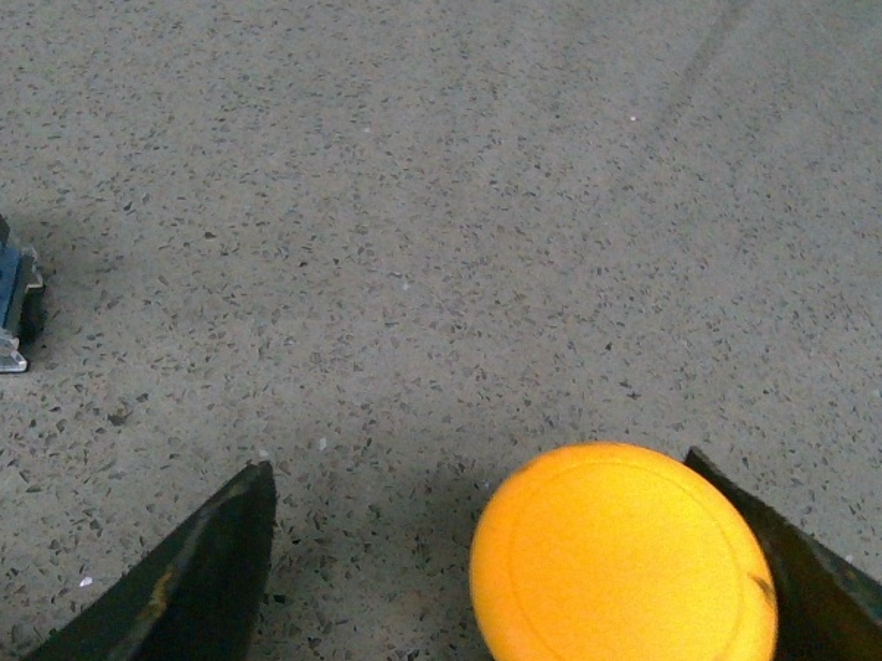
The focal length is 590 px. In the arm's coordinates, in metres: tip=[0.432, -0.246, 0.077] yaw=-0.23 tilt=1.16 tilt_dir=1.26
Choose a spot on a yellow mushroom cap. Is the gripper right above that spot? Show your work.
Yellow mushroom cap: pixel (624, 572)
Spot straight below the gripper: (408, 555)
Error right in the picture: about 0.012 m
Error up in the picture: about -0.022 m
Picture right, in the arm's axes = (cos(yaw), sin(yaw)) = (cos(-0.23), sin(-0.23)) = (0.974, -0.228)
Picture up, in the arm's axes = (-sin(yaw), cos(yaw)) = (0.228, 0.974)
Move = error right * picture right + error up * picture up = 0.012 * (0.974, -0.228) + (-0.022) * (0.228, 0.974) = (0.007, -0.024) m
Target = tip + move = (0.432, -0.246) + (0.007, -0.024) = (0.439, -0.270) m
Length of the move = sqrt(0.007^2 + (-0.024)^2) = 0.025 m
Lined up (within 0.02 m)? 0.025 >= 0.02, so no
